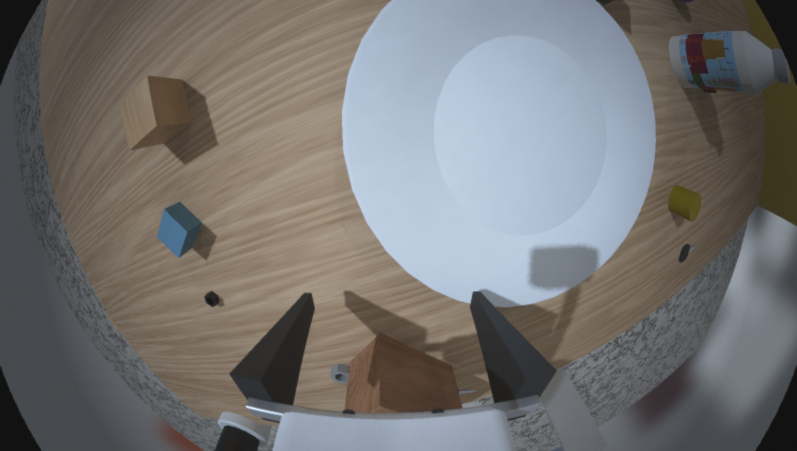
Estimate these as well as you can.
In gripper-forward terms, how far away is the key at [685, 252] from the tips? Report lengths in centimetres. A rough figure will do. 3 centimetres.
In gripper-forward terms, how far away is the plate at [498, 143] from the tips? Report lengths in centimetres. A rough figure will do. 3 centimetres.
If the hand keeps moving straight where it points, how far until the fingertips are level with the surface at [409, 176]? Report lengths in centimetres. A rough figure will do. 2 centimetres.
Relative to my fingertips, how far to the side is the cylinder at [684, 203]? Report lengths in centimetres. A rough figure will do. Right by 30 centimetres.
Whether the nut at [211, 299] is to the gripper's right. Nope.
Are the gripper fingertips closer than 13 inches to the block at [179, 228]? Yep.
